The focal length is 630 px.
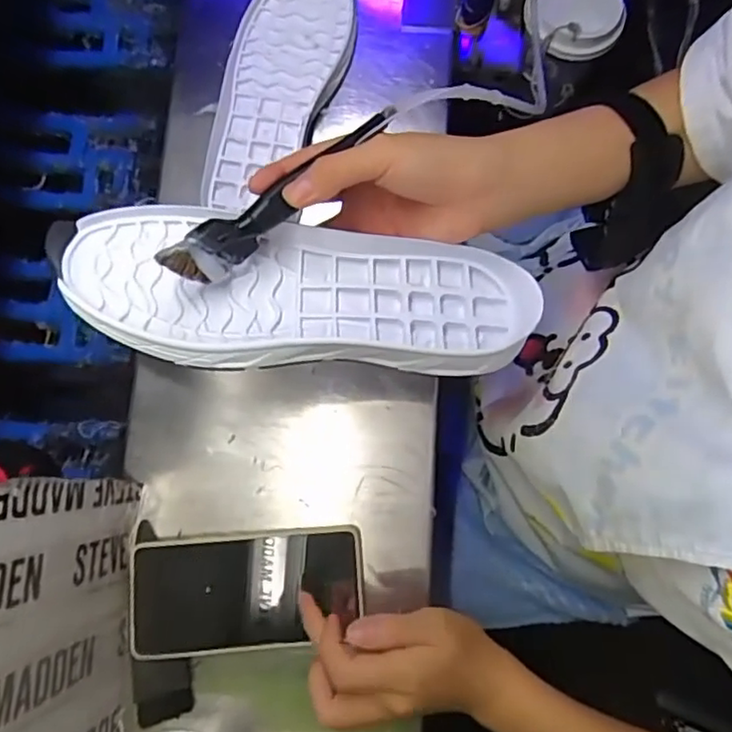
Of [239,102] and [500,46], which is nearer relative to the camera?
[239,102]

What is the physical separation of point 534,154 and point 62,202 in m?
0.438

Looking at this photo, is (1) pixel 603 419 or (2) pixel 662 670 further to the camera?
(2) pixel 662 670

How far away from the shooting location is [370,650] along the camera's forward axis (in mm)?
389

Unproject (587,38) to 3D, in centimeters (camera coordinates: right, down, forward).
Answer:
(19.5, -28.8, 53.5)

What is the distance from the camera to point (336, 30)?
20.78 inches

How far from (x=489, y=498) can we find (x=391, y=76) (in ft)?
1.287

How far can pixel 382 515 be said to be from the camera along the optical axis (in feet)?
1.586

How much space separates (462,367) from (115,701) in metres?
0.353

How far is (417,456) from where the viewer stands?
0.491m

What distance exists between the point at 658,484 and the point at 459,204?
7.04 inches

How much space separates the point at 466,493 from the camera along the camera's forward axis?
614 mm

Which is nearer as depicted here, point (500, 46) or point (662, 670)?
point (662, 670)

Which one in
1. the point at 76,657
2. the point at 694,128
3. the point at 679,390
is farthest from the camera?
the point at 76,657

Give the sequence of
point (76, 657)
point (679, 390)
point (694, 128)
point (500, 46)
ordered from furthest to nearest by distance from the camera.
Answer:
1. point (500, 46)
2. point (76, 657)
3. point (694, 128)
4. point (679, 390)

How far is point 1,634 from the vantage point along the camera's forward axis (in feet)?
1.144

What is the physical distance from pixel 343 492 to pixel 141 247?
0.774ft

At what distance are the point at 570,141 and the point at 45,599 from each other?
408 mm

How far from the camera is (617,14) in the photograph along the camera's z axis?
0.537 metres

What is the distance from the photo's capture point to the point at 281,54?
1.742ft

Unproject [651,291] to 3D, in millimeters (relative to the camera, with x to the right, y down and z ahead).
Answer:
(161, -42, 350)

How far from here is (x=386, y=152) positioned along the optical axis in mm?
333

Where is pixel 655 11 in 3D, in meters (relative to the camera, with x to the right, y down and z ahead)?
(0.313, -0.383, 0.656)
